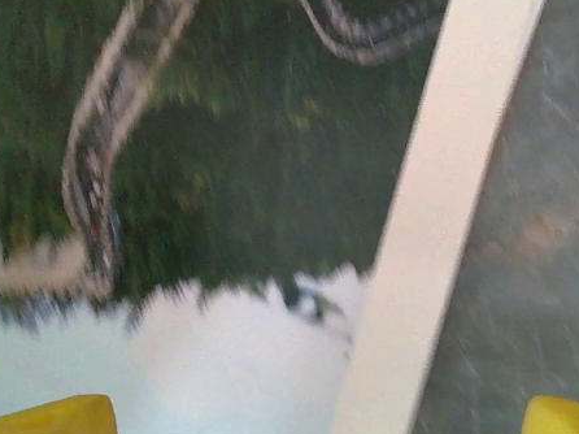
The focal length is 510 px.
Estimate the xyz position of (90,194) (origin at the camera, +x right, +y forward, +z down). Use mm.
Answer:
(-79, 207, -9)

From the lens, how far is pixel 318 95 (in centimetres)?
17.8

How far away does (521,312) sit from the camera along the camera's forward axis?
155 millimetres

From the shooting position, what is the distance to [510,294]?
156mm

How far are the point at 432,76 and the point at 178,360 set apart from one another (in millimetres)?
136

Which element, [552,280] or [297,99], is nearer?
[552,280]

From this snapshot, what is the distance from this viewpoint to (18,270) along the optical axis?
0.217 metres

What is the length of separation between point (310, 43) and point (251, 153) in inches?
1.74

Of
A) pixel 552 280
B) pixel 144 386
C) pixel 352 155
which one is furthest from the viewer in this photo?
pixel 144 386

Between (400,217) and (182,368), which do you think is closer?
(400,217)

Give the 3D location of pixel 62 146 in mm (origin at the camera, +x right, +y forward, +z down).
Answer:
(-92, 212, -29)

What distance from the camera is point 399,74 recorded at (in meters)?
0.169

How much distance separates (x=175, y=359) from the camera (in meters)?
0.191

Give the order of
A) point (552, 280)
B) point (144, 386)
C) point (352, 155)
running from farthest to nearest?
point (144, 386)
point (352, 155)
point (552, 280)

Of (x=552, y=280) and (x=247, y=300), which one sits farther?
(x=247, y=300)

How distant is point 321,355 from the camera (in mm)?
173

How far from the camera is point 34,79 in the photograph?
0.717 ft

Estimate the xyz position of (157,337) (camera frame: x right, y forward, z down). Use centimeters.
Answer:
(-5.0, 19.4, 4.5)

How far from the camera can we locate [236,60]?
0.620ft

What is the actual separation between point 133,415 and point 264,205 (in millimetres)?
95

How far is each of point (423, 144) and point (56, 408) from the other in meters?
0.128

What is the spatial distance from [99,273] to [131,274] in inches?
0.58

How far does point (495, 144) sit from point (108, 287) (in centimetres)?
15.2
